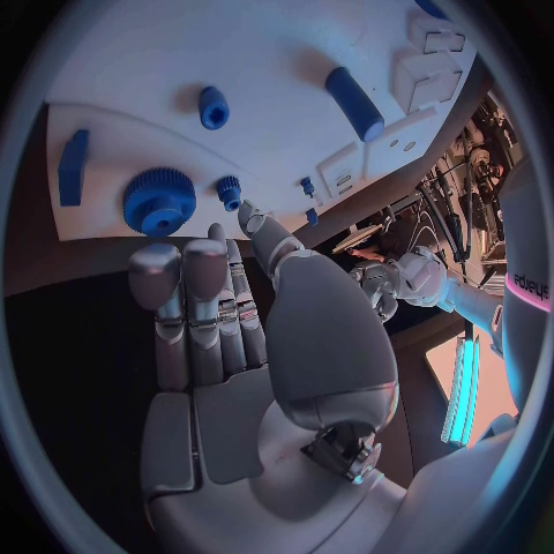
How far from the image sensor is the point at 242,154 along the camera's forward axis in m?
0.102

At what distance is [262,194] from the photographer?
17.0 centimetres

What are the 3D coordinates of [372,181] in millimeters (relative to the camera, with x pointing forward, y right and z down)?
(242, 192, -147)

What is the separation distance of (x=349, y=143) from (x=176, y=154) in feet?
0.535

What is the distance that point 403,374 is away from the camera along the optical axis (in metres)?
1.522

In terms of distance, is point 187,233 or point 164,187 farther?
point 187,233

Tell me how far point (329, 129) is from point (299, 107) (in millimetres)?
42

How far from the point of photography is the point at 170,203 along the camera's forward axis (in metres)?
0.092

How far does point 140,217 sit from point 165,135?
5.2 cm

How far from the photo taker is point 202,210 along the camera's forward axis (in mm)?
146

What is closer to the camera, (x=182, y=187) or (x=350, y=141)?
(x=182, y=187)

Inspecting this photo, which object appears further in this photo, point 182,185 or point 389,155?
point 389,155

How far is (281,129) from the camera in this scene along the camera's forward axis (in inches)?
3.66

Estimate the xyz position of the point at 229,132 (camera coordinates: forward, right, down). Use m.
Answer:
(0.079, -0.027, -0.072)

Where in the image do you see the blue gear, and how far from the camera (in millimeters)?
(161, 202), 87 millimeters

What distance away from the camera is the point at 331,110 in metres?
0.085

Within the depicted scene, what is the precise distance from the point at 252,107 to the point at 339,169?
133 millimetres

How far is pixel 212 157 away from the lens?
0.096 meters
